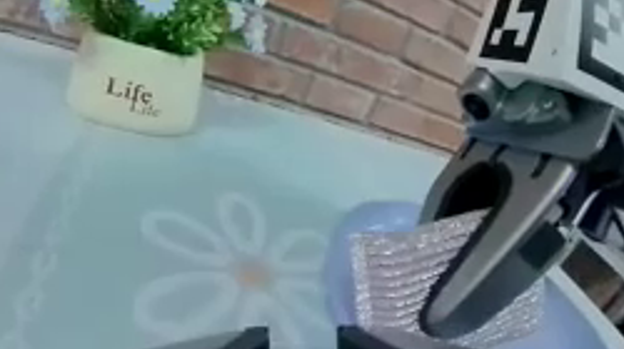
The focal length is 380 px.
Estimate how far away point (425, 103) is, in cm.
61.1
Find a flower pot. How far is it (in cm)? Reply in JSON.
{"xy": [131, 88], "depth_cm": 30.1}
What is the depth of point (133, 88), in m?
0.30
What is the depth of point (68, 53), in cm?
42.0
